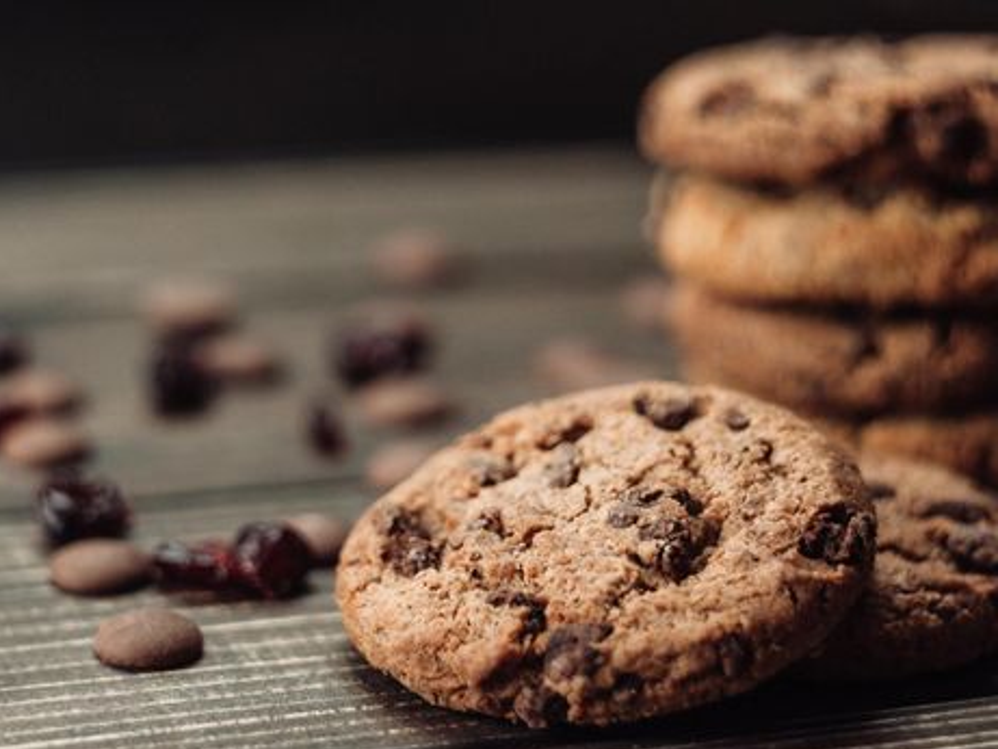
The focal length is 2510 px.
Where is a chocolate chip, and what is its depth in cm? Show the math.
Pixel: (148, 641)
Edge pixels: (94, 644), (202, 641)
Span in pixels = √((202 − 94)² + (644 − 641)²) = 108 px
Physical span ≈ 1.2 cm
Depth = focal length × physical span ÷ span in pixels = 2510 × 1.2 ÷ 108 = 27.9 cm
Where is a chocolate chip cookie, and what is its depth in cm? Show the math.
Pixel: (609, 557)
Edge pixels: (340, 605), (869, 509)
Span in pixels = √((869 − 340)² + (605 − 509)²) = 538 px
Physical span ≈ 5.8 cm
Depth = focal length × physical span ÷ span in pixels = 2510 × 5.8 ÷ 538 = 27.1 cm
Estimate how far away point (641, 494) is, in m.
0.276
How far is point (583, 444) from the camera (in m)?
0.289
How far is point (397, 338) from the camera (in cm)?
39.4
